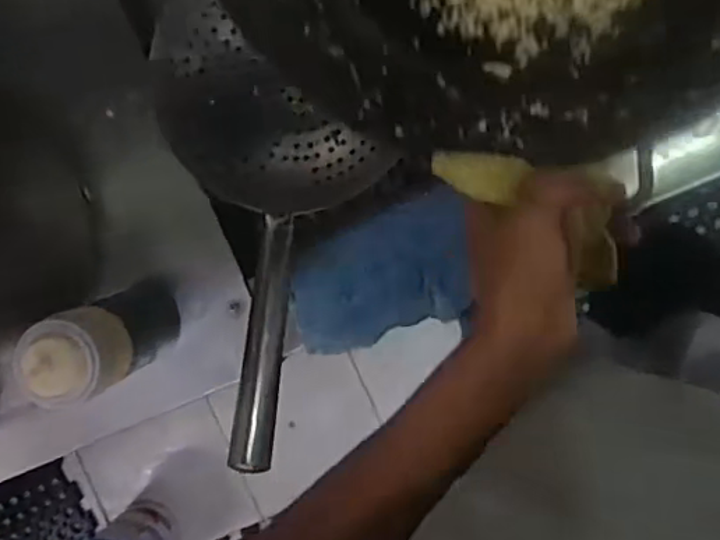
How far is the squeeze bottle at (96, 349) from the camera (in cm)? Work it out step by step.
Edge pixels: (14, 379), (180, 313)
Actual size ≈ 14.7 cm
Size in the image = √((180 - 14)² + (379 - 313)²) = 179 px
Focal length ≈ 770 px
Depth = focal length · actual size / size in the image = 770 · 14.7 / 179 = 63.2 cm
